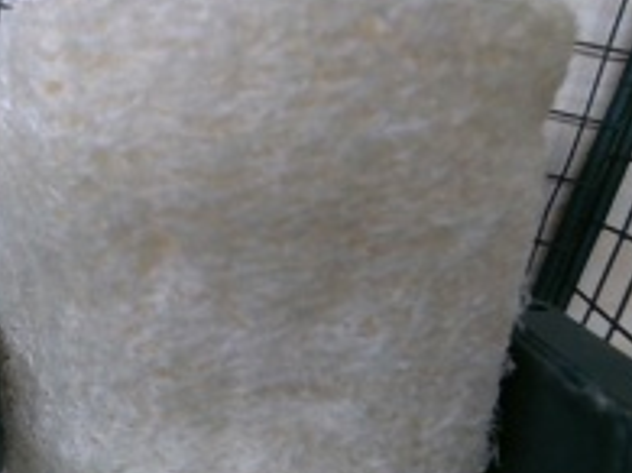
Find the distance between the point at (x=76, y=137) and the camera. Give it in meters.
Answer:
About 0.059m.
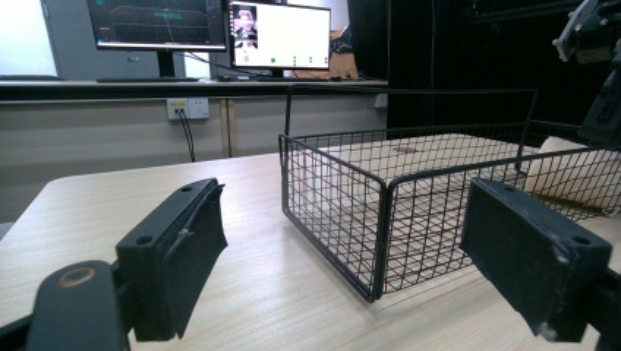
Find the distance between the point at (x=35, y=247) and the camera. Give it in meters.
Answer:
About 0.262m.
